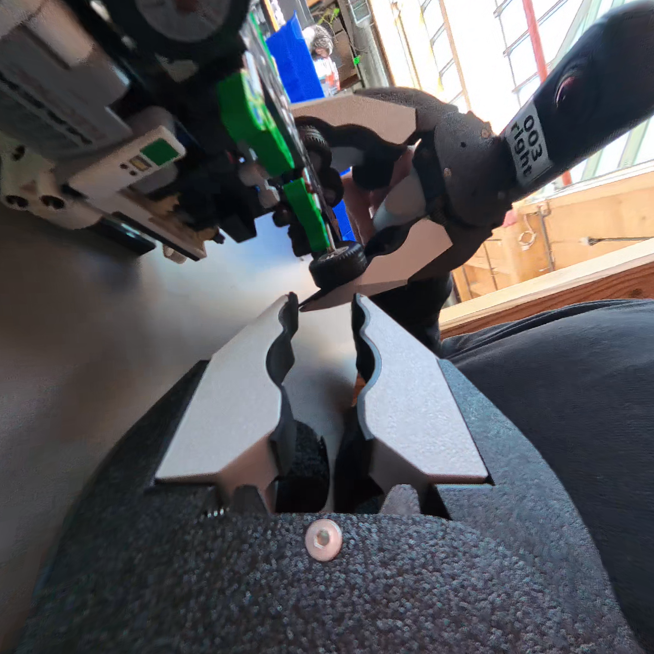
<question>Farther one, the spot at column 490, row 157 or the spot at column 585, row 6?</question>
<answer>the spot at column 585, row 6</answer>
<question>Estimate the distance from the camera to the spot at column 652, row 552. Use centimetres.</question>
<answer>approximately 15 cm</answer>
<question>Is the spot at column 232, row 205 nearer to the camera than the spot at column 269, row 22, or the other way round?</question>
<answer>the spot at column 232, row 205</answer>
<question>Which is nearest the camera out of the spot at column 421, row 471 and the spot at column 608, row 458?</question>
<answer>the spot at column 421, row 471</answer>
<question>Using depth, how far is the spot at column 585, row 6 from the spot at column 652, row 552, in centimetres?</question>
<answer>approximately 699 cm</answer>
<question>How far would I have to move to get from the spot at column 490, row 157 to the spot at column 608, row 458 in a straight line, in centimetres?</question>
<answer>approximately 21 cm</answer>
